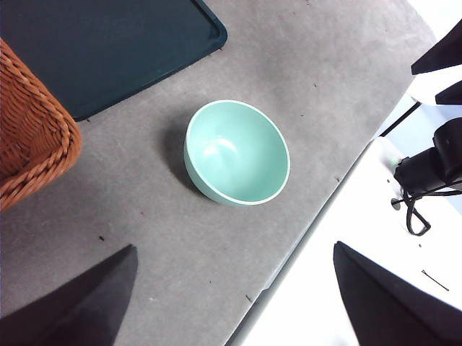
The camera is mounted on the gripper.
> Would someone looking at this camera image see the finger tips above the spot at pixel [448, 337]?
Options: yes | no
yes
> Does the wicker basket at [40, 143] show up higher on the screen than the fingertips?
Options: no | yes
yes
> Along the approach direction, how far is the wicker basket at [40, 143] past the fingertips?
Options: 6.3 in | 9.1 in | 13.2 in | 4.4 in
6.3 in
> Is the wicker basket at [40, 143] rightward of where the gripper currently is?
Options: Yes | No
No
